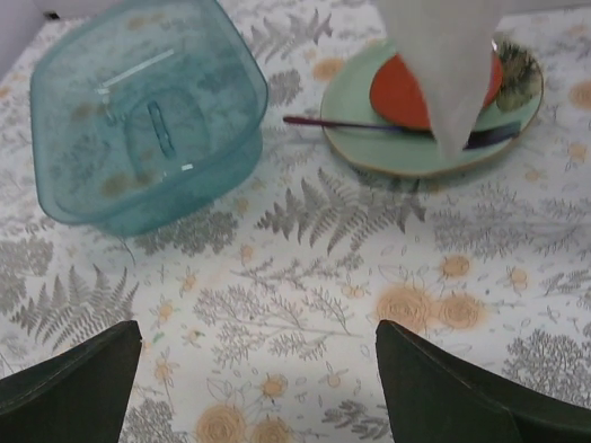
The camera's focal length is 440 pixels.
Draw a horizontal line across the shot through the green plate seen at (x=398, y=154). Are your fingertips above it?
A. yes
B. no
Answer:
B.
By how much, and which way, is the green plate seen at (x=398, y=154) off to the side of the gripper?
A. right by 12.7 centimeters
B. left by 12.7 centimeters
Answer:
A.
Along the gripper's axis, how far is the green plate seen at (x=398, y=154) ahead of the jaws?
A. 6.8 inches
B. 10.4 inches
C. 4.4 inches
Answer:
B.
